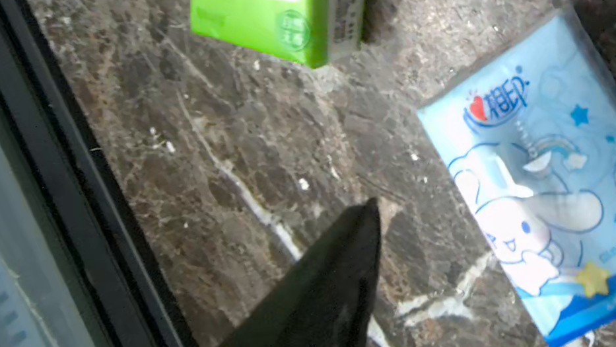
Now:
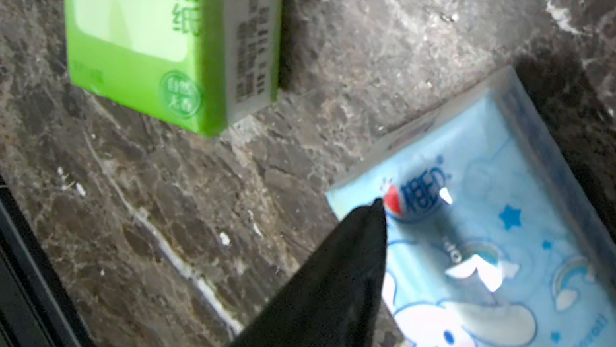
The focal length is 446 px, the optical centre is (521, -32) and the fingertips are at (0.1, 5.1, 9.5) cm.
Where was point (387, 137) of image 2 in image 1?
[462, 72]
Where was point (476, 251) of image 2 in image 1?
[550, 146]
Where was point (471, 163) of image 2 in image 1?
[545, 70]
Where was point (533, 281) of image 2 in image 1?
[599, 170]
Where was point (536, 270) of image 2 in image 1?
[601, 160]
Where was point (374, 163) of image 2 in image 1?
[459, 81]
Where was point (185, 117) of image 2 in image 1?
[295, 51]
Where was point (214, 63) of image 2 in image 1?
[322, 3]
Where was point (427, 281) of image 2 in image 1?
[507, 178]
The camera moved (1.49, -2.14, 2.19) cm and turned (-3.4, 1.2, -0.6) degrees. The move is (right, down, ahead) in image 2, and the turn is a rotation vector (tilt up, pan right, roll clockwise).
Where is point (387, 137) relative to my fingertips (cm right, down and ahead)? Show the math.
In image 1: (462, 72)
Lens distortion: small
Without the rotation = (462, 72) rotated by (3.4, -1.2, 0.6) degrees = (452, 44)
Parallax in y = 44 - 137 = -93 px
Pixels from centre = 44 - (-32) = 76 px
Depth = (focal length * move down - pixels from centre * move ahead) / parallax = (446 * (-2.14) - 76 * 2.19) / (-93) = (-954.44 - 166.44) / (-93) = -1120.88 / (-93) = 12.1 cm
Right of the camera ≈ -3.6 cm
Down from the camera ≈ 4.3 cm
From the fingertips = (right, down, depth) - fingertips = (-3.6, 4.3, 12.1) - (0.1, 5.1, 9.5) = (-3.7, -0.8, 2.6) cm
Between the fingers? no
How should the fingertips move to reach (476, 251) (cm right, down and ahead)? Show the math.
In image 1: (550, 146)
Lens distortion: small
Without the rotation = (550, 146) rotated by (3.4, -1.2, 0.6) degrees = (538, 116)
Parallax in y = 116 - 251 = -135 px
Pixels from centre = 116 - (-32) = 148 px
Depth = (focal length * move down - pixels from centre * move ahead) / parallax = (446 * (-2.14) - 148 * 2.19) / (-135) = (-954.44 - 324.12) / (-135) = -1278.56 / (-135) = 9.5 cm
Right of the camera ≈ -0.9 cm
Down from the camera ≈ 5.6 cm
From the fingertips = (right, down, depth) - fingertips = (-0.9, 5.6, 9.5) - (0.1, 5.1, 9.5) = (-1.0, 0.5, 0.0) cm
Between the fingers? yes
